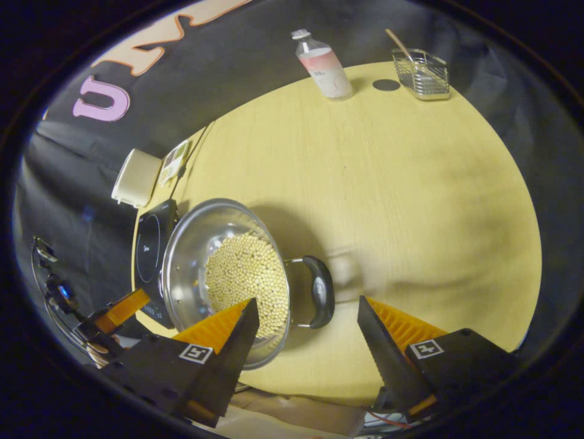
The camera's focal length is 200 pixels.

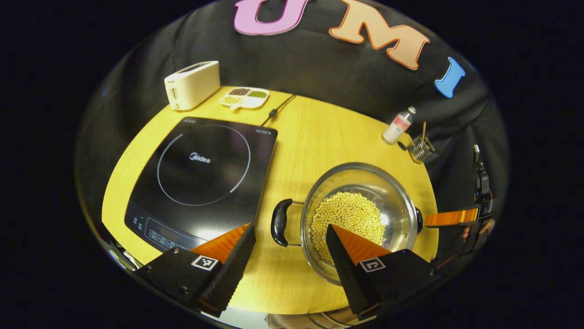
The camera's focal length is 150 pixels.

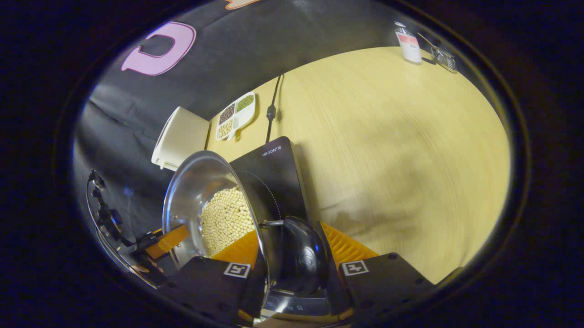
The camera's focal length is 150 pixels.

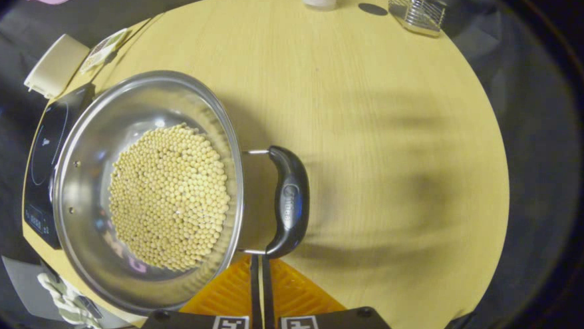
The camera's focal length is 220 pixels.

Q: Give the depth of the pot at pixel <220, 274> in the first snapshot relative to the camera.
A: 30.7 cm or so.
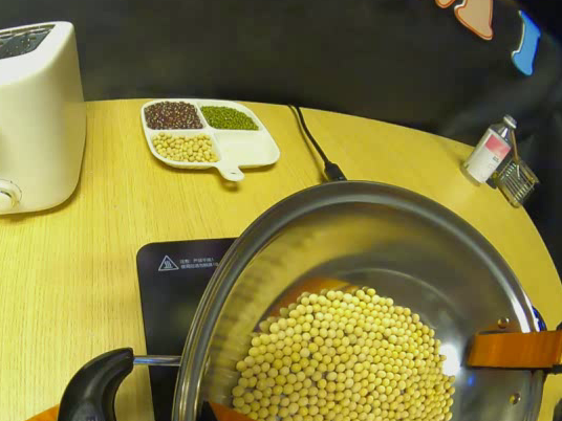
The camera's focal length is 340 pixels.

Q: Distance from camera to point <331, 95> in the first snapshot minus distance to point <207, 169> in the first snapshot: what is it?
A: I'd say -14.8 cm.
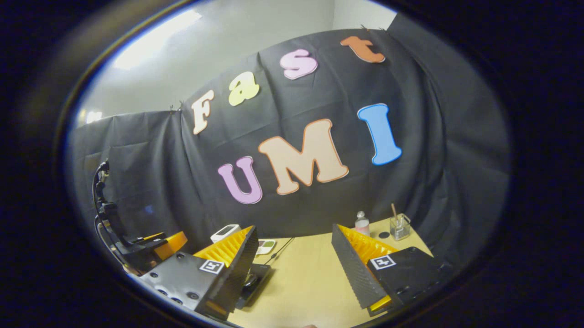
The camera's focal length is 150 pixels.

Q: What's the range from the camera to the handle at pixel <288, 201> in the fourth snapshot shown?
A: It's 12.8 cm away.
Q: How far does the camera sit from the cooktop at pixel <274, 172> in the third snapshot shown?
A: Estimated at 20.4 cm.
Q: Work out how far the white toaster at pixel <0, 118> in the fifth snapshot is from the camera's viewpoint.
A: Around 17.3 cm.
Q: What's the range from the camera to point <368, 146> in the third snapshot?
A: The depth is 20.3 cm.
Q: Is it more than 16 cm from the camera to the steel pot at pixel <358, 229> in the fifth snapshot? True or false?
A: true
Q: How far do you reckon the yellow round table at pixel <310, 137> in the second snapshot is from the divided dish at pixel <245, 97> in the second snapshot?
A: It's about 27.6 cm.
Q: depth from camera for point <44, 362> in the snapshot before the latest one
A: The camera is 17.1 cm from point <44, 362> in the snapshot before the latest one.
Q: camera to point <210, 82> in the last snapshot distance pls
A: That's 80.2 cm.
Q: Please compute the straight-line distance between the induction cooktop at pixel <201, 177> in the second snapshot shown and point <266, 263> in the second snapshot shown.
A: Around 18.9 cm, point to point.
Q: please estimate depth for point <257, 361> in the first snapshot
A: Maybe 16.2 cm.
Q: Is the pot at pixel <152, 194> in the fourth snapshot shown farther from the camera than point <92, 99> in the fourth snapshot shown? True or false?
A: false
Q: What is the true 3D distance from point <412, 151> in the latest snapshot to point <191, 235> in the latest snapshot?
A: Roughly 152.8 cm.
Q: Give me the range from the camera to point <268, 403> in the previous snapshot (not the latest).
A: Estimated at 16.0 cm.
